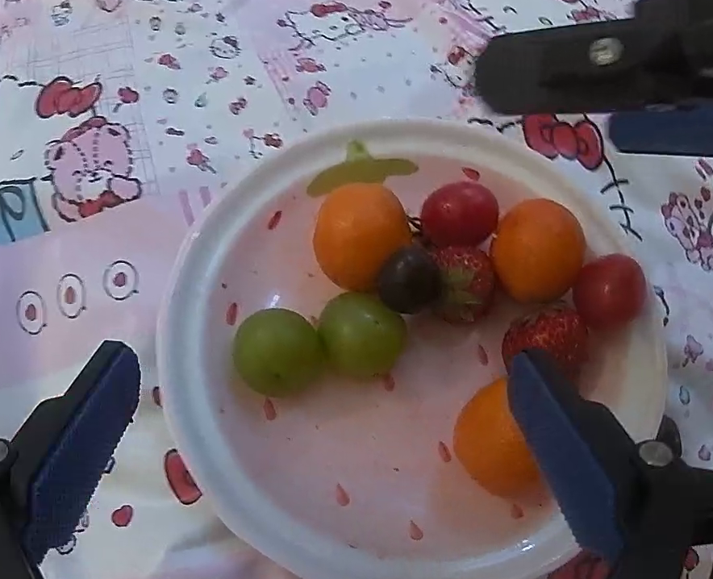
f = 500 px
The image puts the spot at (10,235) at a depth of 0.180 m.
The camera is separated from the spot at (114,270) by 0.186 m.
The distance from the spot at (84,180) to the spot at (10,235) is 0.043 m.
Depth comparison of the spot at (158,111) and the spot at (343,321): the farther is the spot at (158,111).
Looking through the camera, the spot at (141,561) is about 0.143 m away.
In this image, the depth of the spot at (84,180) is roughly 0.193 m.
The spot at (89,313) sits 0.180 m from the camera.
